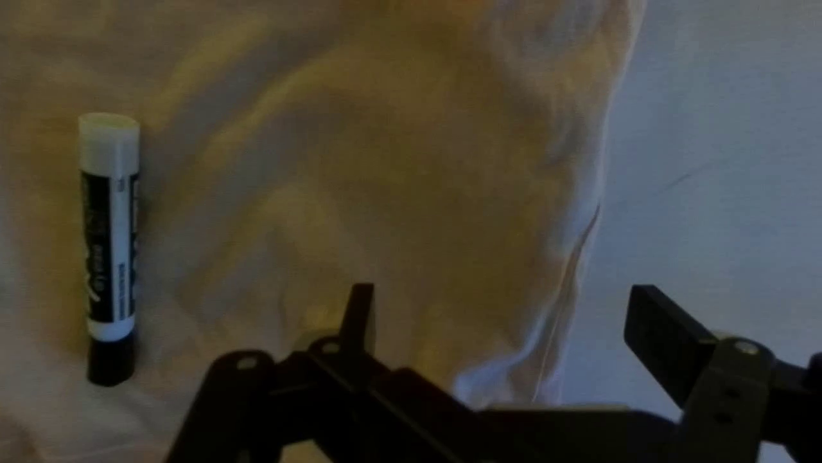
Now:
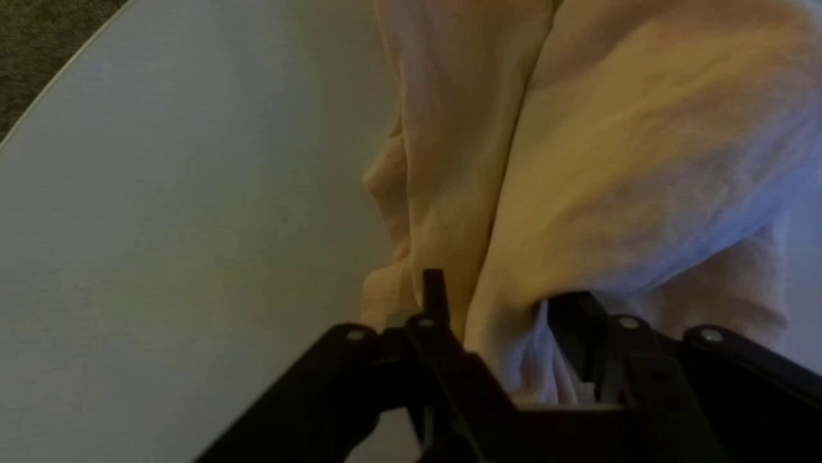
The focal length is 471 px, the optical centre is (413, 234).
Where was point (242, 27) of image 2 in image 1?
out of view
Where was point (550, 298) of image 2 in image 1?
moved
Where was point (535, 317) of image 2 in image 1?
moved
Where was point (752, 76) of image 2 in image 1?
out of view
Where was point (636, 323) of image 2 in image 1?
on the gripper
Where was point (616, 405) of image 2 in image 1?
on the gripper
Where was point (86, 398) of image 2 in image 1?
out of view
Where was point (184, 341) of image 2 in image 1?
out of view
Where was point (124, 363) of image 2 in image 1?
out of view
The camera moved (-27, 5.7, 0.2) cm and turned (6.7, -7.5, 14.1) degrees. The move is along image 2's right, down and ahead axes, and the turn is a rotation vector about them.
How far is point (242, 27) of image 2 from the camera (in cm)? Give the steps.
Match in image 1: out of view, so can't triangulate
Depth ~ 21.4 cm
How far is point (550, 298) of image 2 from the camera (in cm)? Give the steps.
Match in image 1: it moved, so can't triangulate
Depth ~ 16.3 cm
